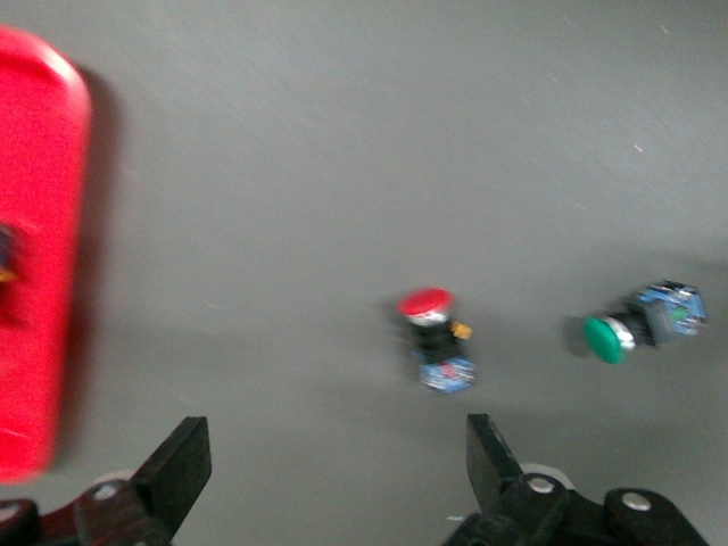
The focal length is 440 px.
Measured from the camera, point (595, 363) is 36 cm away.
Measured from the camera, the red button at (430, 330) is 33 cm away.
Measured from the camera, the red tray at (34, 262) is 34 cm away.
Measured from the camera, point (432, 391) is 36 cm away.
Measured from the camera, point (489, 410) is 37 cm away.
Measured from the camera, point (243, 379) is 36 cm away.
